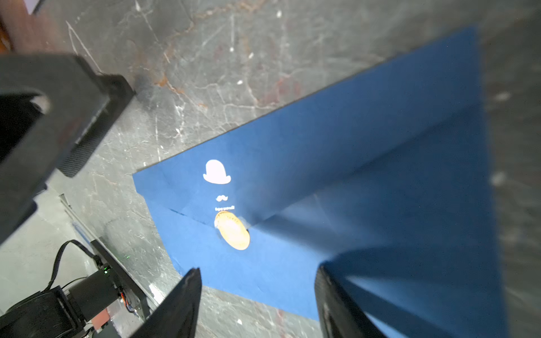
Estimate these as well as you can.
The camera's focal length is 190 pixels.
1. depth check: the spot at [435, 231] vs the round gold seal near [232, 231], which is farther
The round gold seal near [232, 231].
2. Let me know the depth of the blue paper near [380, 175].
Approx. 6.6 cm.
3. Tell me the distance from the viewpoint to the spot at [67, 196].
Approx. 42.0 cm.
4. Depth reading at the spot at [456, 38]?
Approx. 4.7 cm.
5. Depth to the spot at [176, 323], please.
Approx. 6.6 cm.
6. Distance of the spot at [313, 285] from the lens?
Approx. 10.0 cm.
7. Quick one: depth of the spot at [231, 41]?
Approx. 8.2 cm.
